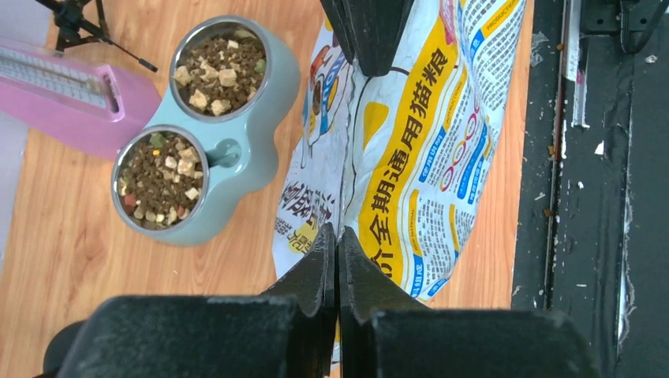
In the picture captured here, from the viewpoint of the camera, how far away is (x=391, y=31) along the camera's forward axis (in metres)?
0.117

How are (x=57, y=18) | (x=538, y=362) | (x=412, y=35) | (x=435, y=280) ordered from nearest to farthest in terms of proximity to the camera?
(x=538, y=362) < (x=412, y=35) < (x=435, y=280) < (x=57, y=18)

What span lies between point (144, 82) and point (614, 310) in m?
0.626

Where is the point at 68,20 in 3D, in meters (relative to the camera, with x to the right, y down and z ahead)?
(-0.349, -0.220, 0.431)

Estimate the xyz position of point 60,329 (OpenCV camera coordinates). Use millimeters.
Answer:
(-394, 193, 474)

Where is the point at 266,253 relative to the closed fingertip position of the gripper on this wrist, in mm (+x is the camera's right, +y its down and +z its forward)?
(-91, 58, 275)

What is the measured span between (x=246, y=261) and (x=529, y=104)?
0.391 m

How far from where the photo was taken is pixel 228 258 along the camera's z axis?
43.4 centimetres

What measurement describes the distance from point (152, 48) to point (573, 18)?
0.548 meters

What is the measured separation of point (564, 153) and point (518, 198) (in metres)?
0.068

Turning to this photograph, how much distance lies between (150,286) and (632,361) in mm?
557

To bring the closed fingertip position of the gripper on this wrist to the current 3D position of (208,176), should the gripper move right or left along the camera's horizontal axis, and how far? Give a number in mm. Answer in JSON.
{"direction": "left", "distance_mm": 150}

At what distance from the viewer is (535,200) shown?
386mm

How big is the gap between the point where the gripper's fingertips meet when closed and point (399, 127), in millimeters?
59

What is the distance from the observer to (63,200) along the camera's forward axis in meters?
0.495

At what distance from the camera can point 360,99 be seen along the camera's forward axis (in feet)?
0.466

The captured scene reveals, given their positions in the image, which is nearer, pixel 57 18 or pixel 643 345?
pixel 643 345

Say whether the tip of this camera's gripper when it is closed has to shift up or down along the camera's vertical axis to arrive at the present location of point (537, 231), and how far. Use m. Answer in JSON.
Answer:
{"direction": "down", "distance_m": 0.027}

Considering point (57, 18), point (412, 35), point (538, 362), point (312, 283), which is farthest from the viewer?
point (57, 18)

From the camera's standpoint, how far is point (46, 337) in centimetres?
47.7

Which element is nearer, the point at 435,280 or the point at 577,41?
the point at 435,280

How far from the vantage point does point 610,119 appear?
1.184 ft

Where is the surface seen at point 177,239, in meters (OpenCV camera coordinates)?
(-0.200, 0.058, 0.414)

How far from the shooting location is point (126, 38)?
0.501 m

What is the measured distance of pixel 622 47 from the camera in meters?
0.359

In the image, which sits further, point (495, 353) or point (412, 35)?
point (412, 35)

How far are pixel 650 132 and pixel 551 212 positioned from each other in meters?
0.124
